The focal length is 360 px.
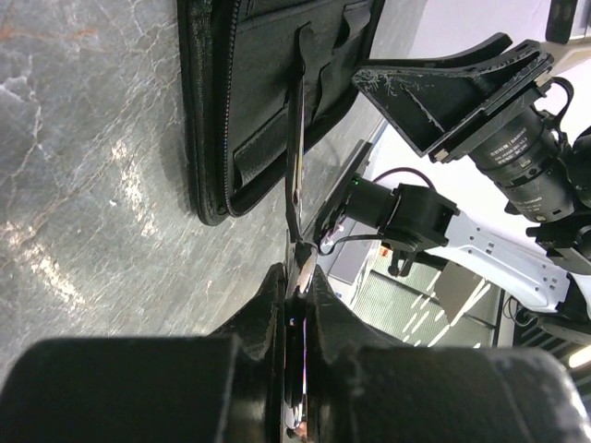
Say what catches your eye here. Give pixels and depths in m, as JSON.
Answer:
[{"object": "open case", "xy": [208, 138], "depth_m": 0.141}]

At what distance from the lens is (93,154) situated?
107 mm

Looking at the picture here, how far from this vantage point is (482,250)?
48.3cm

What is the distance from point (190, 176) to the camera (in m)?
0.160

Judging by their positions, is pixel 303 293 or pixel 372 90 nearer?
pixel 303 293

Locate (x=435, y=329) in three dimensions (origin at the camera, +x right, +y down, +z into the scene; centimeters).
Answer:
(176.8, 139.7, 473.5)

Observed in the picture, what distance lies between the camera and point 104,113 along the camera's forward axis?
0.341 ft

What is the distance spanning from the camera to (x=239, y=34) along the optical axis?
0.135 meters

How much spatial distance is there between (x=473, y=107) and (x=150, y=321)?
0.247 m

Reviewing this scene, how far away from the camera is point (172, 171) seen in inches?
5.70

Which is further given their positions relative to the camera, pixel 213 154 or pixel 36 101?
pixel 213 154

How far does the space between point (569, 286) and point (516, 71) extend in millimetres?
395

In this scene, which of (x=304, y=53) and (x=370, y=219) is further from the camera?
(x=370, y=219)

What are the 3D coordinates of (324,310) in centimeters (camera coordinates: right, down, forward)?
(0.6, 2.2, 9.2)

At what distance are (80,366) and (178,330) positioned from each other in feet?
0.651

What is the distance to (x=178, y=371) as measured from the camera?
3.1 centimetres

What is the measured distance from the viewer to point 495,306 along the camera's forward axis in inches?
191.61

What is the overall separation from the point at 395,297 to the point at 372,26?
4.962 m
